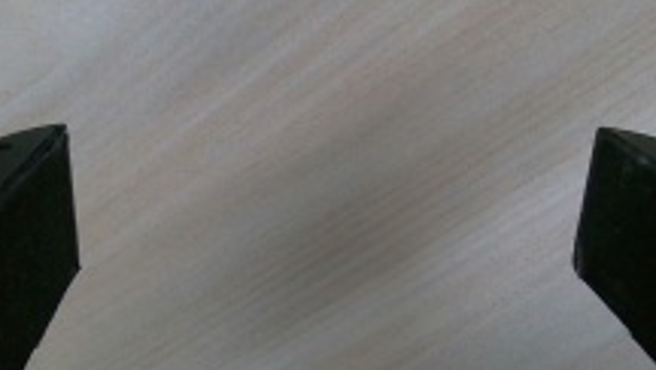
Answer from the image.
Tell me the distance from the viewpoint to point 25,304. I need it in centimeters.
8.3 centimetres
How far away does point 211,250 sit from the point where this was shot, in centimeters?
15.7 centimetres
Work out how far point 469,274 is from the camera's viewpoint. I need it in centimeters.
15.5 centimetres
